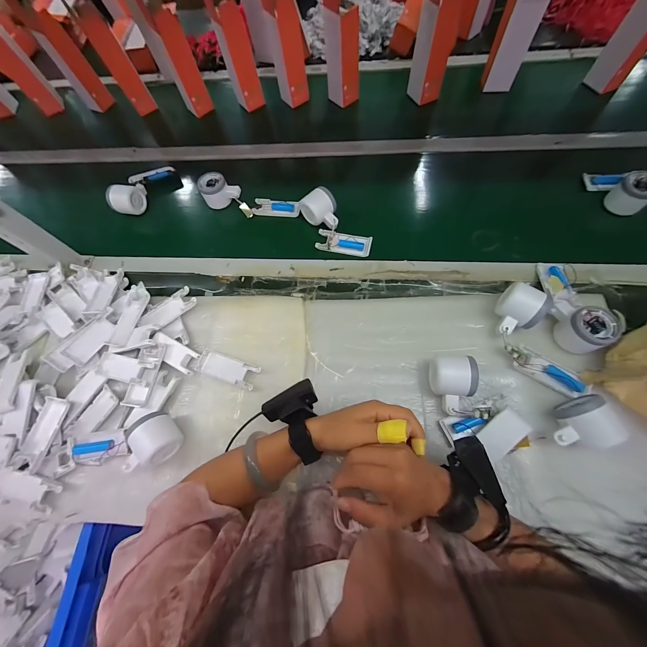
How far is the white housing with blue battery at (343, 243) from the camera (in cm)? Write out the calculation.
Endpoints: (315, 243), (370, 252)
True span ≈ 10.7 cm
Span in pixels = √((370 − 315)² + (252 − 243)²) = 56 px
Focal length ≈ 280 px
Depth = focal length × true span / span in pixels = 280 × 10.7 / 56 = 53.5 cm
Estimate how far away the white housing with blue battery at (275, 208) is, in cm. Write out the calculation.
Endpoints: (251, 208), (299, 211)
True span ≈ 10.4 cm
Span in pixels = √((299 − 251)² + (211 − 208)²) = 48 px
Depth = focal length × true span / span in pixels = 280 × 10.4 / 48 = 60.7 cm
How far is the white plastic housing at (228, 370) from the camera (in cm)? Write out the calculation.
Endpoints: (194, 366), (252, 386)
True span ≈ 10.0 cm
Span in pixels = √((252 − 194)² + (386 − 366)²) = 61 px
Depth = focal length × true span / span in pixels = 280 × 10.0 / 61 = 45.9 cm
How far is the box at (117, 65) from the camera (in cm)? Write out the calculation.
Endpoints: (79, 4), (150, 113)
True span ≈ 33.2 cm
Span in pixels = √((150 − 79)² + (113 − 4)²) = 130 px
Depth = focal length × true span / span in pixels = 280 × 33.2 / 130 = 71.5 cm
